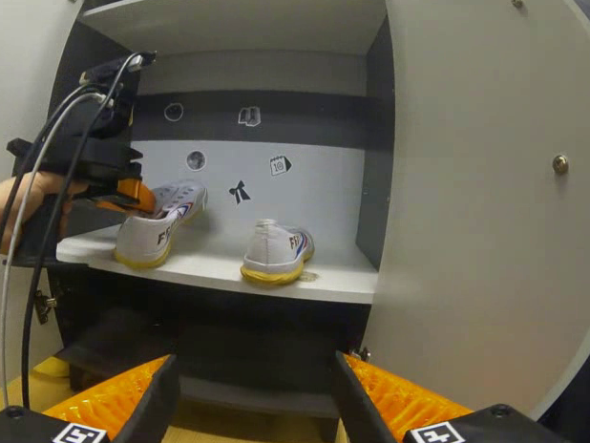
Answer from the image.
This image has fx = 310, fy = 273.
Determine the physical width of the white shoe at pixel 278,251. Around 0.064 m.
